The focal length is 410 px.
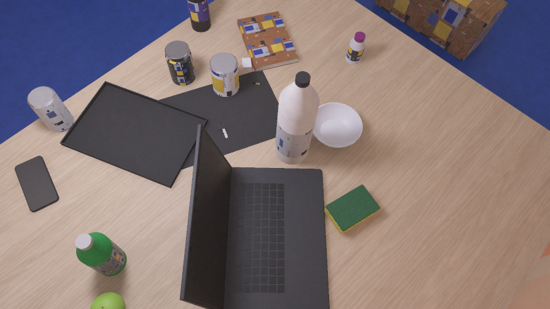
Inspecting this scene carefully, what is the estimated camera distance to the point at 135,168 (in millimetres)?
1051

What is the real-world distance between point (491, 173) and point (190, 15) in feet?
3.124

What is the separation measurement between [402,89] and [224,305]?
2.527 feet

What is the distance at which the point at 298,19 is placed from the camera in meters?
1.310

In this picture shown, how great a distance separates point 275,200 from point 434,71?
63.7cm

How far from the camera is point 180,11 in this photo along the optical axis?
7.078 ft

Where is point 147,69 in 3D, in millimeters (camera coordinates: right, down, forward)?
(-370, -247, 1198)

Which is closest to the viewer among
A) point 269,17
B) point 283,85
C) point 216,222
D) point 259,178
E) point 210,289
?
point 210,289

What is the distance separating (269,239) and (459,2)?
1554mm

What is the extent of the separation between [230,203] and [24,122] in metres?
1.313

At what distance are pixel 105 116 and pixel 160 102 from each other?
0.493 ft

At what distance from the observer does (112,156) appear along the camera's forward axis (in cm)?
106.5

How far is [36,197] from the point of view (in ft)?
3.285

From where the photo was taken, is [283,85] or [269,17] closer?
[283,85]

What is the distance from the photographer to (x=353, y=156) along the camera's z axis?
1.096 metres

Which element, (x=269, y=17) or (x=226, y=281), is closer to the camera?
(x=226, y=281)

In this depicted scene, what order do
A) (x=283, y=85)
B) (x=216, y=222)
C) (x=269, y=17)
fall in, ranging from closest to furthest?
(x=216, y=222) < (x=283, y=85) < (x=269, y=17)

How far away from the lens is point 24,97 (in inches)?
74.03

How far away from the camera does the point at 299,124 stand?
0.896m

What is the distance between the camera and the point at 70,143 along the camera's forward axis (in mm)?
1076

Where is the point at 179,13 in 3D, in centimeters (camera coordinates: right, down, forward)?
(-49.7, -73.4, 215.1)

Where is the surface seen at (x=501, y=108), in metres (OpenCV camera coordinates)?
(0.649, -0.131, 1.184)

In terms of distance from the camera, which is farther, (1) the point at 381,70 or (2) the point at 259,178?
(1) the point at 381,70
